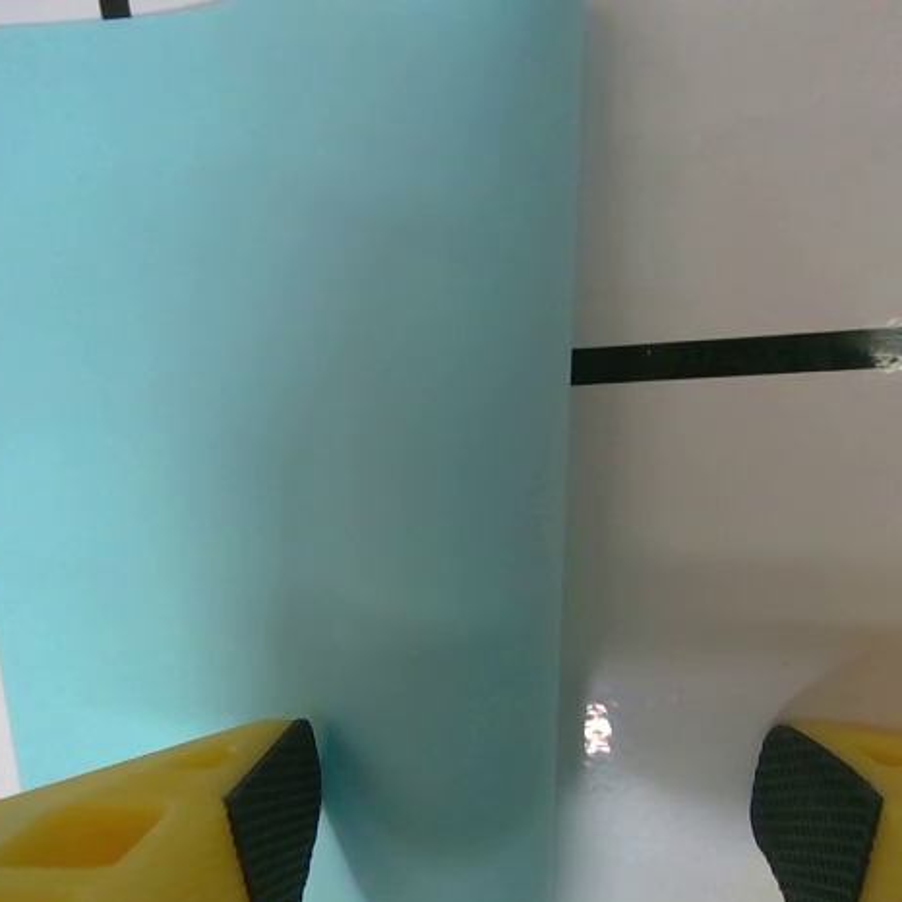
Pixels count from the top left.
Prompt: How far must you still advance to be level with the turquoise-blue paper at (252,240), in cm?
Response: The approach-axis offset between the TCP and the turquoise-blue paper at (252,240) is 2.3cm.

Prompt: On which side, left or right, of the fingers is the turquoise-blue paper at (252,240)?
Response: Measured against the claw, the turquoise-blue paper at (252,240) lies left.

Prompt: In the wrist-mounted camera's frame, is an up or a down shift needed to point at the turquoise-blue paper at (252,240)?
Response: In my own camera frame, to point at the turquoise-blue paper at (252,240) I have to go up.

